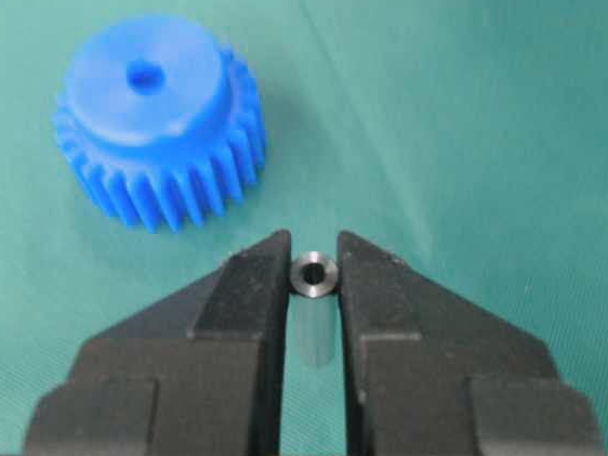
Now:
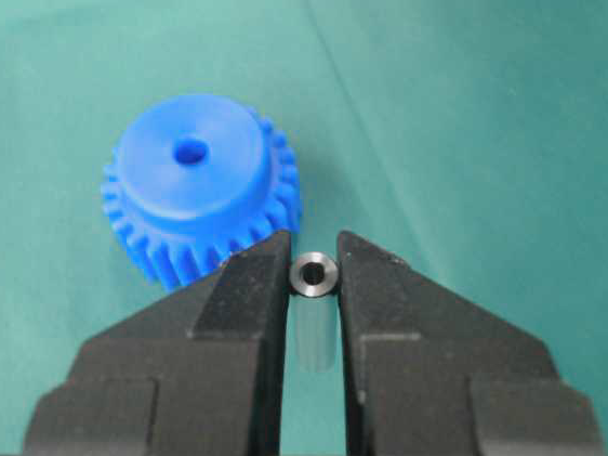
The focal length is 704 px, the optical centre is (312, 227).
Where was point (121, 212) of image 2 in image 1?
[75, 143]
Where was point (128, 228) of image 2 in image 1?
[81, 158]
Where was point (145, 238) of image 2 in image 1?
[100, 169]
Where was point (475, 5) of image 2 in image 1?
out of view
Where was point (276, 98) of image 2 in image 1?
[239, 29]
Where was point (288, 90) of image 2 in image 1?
[251, 21]
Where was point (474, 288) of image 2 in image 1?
[444, 216]
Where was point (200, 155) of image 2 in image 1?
[157, 82]
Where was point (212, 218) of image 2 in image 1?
[169, 144]
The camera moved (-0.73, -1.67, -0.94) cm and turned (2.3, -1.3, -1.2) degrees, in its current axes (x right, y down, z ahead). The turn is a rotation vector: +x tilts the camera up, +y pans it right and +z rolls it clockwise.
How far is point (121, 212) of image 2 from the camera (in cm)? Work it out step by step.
Same point in image 1: (75, 143)
Lens distortion: small
Without the rotation = (75, 143) rotated by (-2.3, 1.3, 1.2) degrees = (95, 167)
Disparity in y = 167 - 212 = -45 px
Pixels from centre = 167 - 227 = -60 px
Depth = (focal length · move down - pixels from centre · move ahead) / disparity = (704 · (-1.67) - (-60) · (-0.94)) / (-45) = (-1175.68 - 56.4) / (-45) = -1232.08 / (-45) = 27.4 cm
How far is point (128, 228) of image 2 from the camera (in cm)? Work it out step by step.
Same point in image 1: (81, 158)
Lens distortion: small
Without the rotation = (81, 158) rotated by (-2.3, 1.3, 1.2) degrees = (100, 182)
Disparity in y = 182 - 228 = -46 px
Pixels from centre = 182 - 227 = -45 px
Depth = (focal length · move down - pixels from centre · move ahead) / disparity = (704 · (-1.67) - (-45) · (-0.94)) / (-46) = (-1175.68 - 42.3) / (-46) = -1217.98 / (-46) = 26.5 cm
